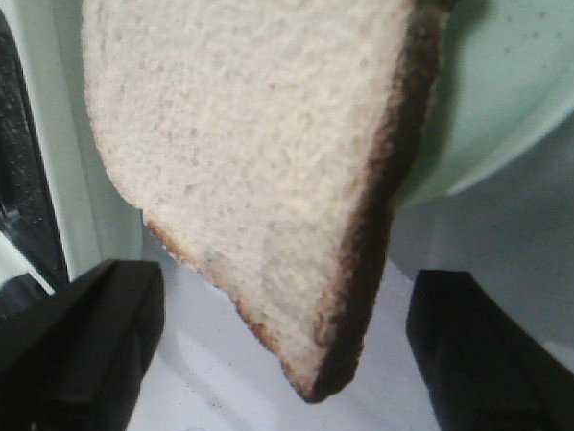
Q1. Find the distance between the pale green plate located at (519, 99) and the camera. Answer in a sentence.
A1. From the viewpoint of this photo, the pale green plate located at (519, 99) is 9.6 cm away.

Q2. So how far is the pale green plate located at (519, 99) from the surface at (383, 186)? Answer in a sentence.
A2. The Euclidean distance from the pale green plate located at (519, 99) to the surface at (383, 186) measures 3.3 cm.

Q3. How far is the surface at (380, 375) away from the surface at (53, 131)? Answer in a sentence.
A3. The surface at (380, 375) and the surface at (53, 131) are 15.7 cm apart.

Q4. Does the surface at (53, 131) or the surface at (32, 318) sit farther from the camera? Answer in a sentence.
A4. Comparing the surface at (53, 131) with the surface at (32, 318), the object at greater depth is the surface at (53, 131).

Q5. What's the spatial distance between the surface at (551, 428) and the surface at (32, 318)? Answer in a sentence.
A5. distance from the surface at (551, 428) to the surface at (32, 318) is roughly 8.4 cm

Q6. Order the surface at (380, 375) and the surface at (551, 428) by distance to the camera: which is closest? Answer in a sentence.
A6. Comparing the surface at (380, 375) and the surface at (551, 428), the smaller distance from the camera belongs to the surface at (551, 428).

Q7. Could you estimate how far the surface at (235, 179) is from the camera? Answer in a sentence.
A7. The distance between the camera and the surface at (235, 179) comes out to 13.0 cm.

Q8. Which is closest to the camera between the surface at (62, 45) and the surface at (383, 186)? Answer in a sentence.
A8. Of the surface at (62, 45) and the surface at (383, 186), nearest the camera position is the surface at (383, 186).

